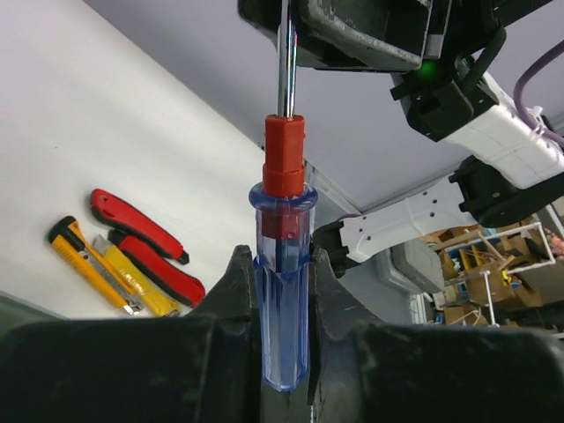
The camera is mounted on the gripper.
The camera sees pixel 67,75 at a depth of 0.49 m.
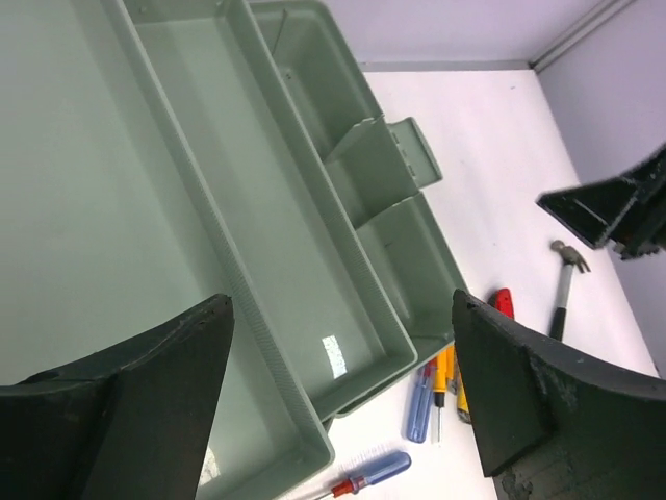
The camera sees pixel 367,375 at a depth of 0.35 m.
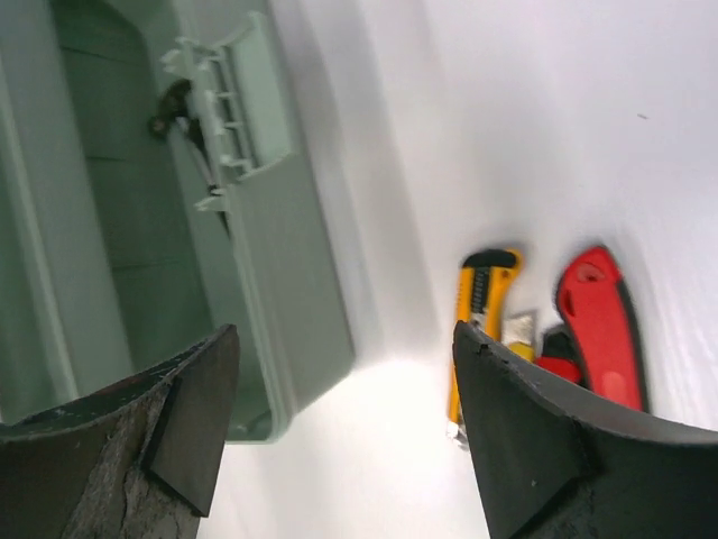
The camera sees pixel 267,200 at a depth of 0.30 m.
